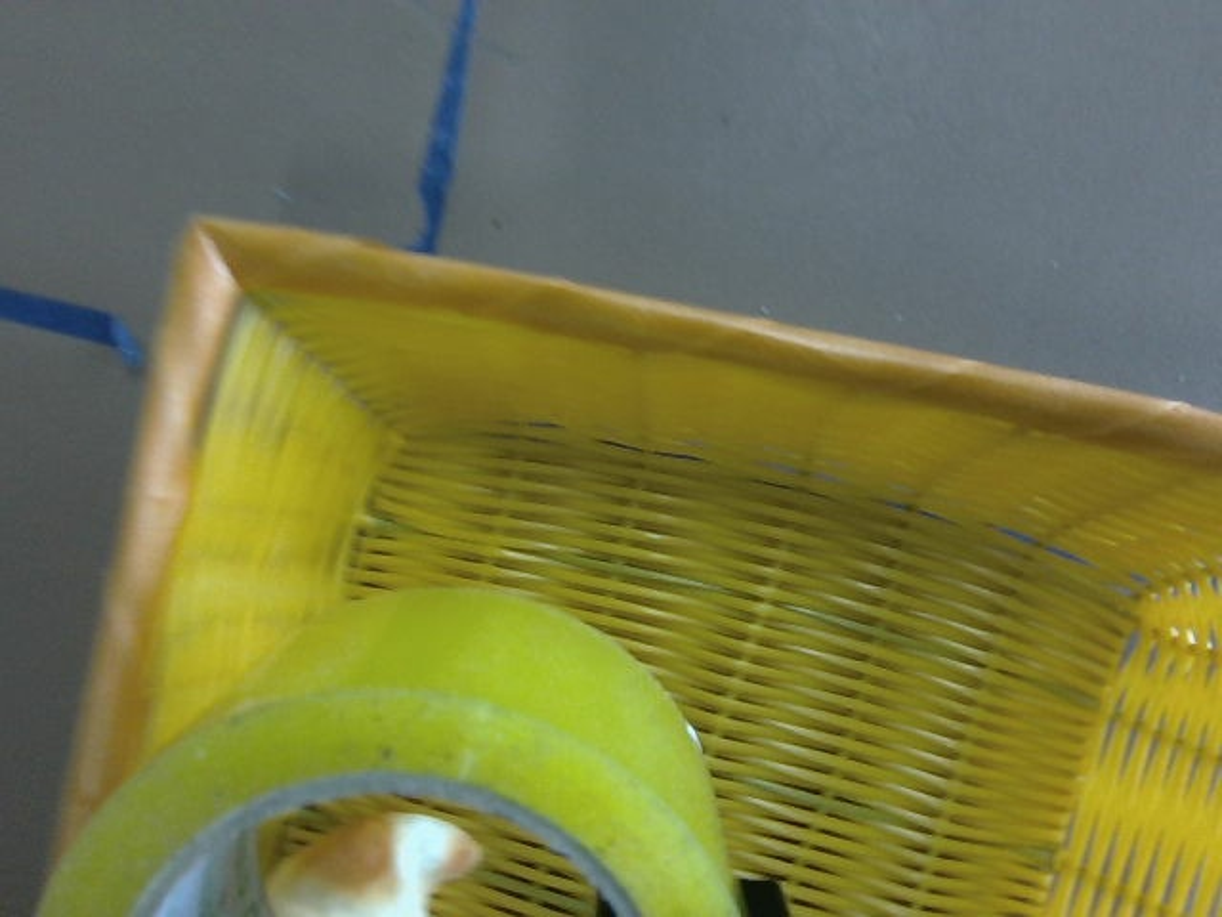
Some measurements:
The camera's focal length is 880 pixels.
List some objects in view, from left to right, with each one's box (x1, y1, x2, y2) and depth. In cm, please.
1. yellow woven basket: [63, 222, 1222, 915], 28.7 cm
2. blue tape strip: [409, 0, 477, 254], 33.6 cm

